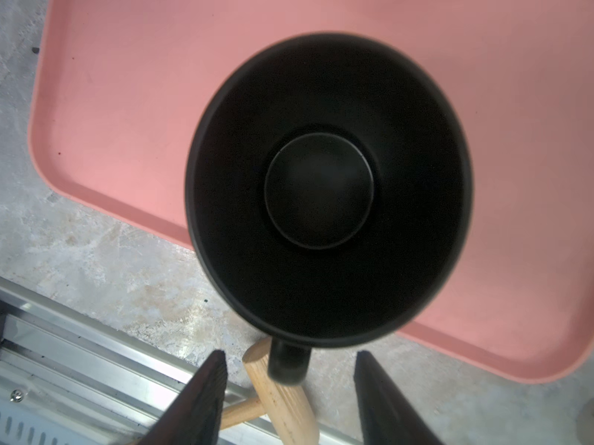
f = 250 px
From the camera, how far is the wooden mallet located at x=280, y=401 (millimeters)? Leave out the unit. 160
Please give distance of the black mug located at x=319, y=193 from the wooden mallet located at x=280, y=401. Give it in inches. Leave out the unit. 5.0
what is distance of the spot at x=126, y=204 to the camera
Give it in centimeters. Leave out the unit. 17.6
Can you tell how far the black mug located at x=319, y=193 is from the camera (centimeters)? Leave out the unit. 15.9
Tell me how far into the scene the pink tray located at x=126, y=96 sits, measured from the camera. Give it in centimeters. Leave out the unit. 16.6
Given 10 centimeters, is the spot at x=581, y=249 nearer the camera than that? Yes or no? No
